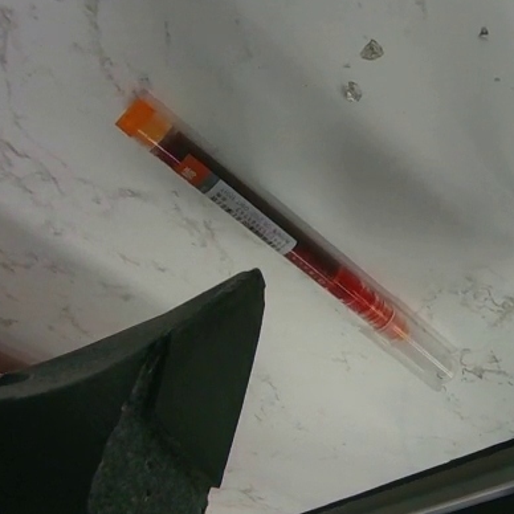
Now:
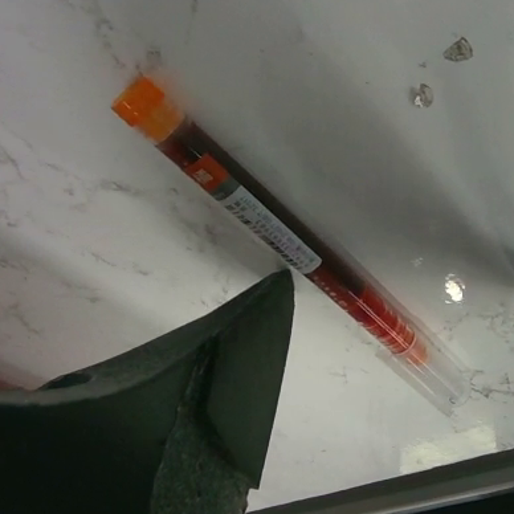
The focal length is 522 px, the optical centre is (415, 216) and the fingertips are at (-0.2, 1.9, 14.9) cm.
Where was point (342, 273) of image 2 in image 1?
[317, 254]
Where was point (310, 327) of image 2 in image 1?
[306, 314]
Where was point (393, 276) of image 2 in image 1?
[365, 255]
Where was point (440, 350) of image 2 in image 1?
[425, 329]
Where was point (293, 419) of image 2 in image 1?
[309, 410]
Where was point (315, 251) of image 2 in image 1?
[290, 233]
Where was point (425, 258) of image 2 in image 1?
[390, 237]
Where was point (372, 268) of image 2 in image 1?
[345, 248]
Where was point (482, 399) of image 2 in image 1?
[477, 380]
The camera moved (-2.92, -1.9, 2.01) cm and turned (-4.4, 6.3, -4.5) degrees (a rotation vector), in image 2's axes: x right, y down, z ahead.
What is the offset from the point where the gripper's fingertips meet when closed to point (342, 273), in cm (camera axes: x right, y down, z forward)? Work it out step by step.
Match in image 1: (317, 254)
Lens distortion: small
Without the rotation = (317, 254) rotated by (4.4, -6.3, 4.5) degrees = (255, 204)
Shift in x = 255 - 342 = -87 px
Pixels from centre = 255 - 415 = -160 px
Depth = (focal length · move right - pixels from centre · move ahead) / shift = (522 · (-2.92) - (-160) · 2.01) / (-87) = (-1524.24 - (-321.6)) / (-87) = -1202.64 / (-87) = 13.8 cm
Right of the camera = (x - centre x) · depth / focal length = (342 - 415) · 13.8 / 522 = -1.9 cm
Down from the camera = (y - centre y) · depth / focal length = (273 - 216) · 13.8 / 522 = 1.5 cm
From the fingertips = (right, down, depth) - fingertips = (-1.9, 1.5, 13.8) - (-0.2, 1.9, 14.9) = (-1.7, -0.4, -1.1) cm
Between the fingers? maybe
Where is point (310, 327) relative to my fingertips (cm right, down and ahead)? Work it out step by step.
Match in image 1: (306, 314)
Lens distortion: small
Without the rotation = (306, 314) rotated by (4.4, -6.3, 4.5) degrees = (240, 264)
Shift in x = 240 - 310 = -70 px
Pixels from centre = 240 - 415 = -175 px
Depth = (focal length · move right - pixels from centre · move ahead) / shift = (522 · (-2.92) - (-175) · 2.01) / (-70) = (-1524.24 - (-351.75)) / (-70) = -1172.49 / (-70) = 16.7 cm
Right of the camera = (x - centre x) · depth / focal length = (310 - 415) · 16.7 / 522 = -3.4 cm
Down from the camera = (y - centre y) · depth / focal length = (327 - 216) · 16.7 / 522 = 3.6 cm
From the fingertips = (right, down, depth) - fingertips = (-3.4, 3.6, 16.7) - (-0.2, 1.9, 14.9) = (-3.2, 1.7, 1.8) cm
Between the fingers? no
